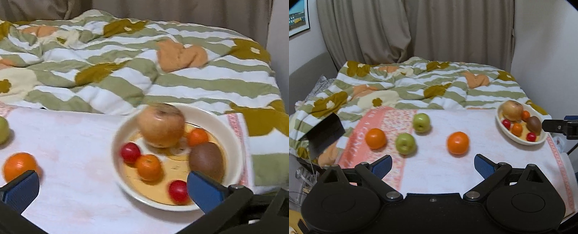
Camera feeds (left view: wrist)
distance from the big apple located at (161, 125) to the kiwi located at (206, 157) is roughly 3.1 inches
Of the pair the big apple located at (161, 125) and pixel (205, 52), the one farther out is pixel (205, 52).
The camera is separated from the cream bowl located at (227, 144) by 14.4 inches.
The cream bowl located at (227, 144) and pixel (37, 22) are 56.2 inches apart.
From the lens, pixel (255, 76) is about 33.0 inches away.
